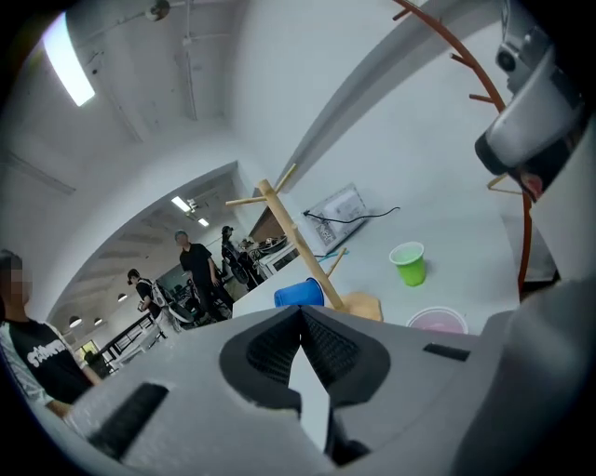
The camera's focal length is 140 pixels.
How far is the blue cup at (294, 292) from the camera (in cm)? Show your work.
Actual size ≈ 8.3 cm
Opposite edges: (274, 293), (321, 291)
Size in pixels = √((321 - 274)² + (293 - 291)²) = 47 px
Distance from the camera = focal length × actual size / size in pixels = 140 × 8.3 / 47 = 24.7 cm
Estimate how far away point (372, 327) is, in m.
0.067
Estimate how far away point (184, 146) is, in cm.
149.6
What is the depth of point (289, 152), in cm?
116.6
